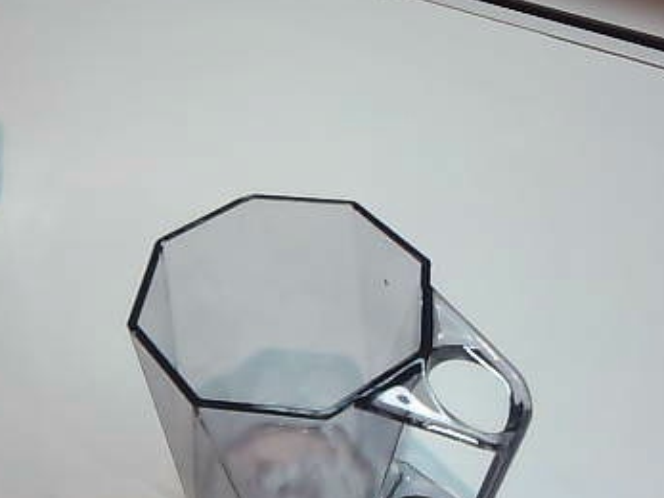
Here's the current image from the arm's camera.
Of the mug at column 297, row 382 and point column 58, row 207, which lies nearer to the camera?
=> mug at column 297, row 382
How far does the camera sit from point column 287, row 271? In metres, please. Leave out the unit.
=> 0.266
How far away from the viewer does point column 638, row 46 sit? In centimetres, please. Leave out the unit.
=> 49.5
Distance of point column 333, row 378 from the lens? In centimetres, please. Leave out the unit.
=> 29.1
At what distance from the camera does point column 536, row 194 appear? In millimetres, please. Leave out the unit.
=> 408
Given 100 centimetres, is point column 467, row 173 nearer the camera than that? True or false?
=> true
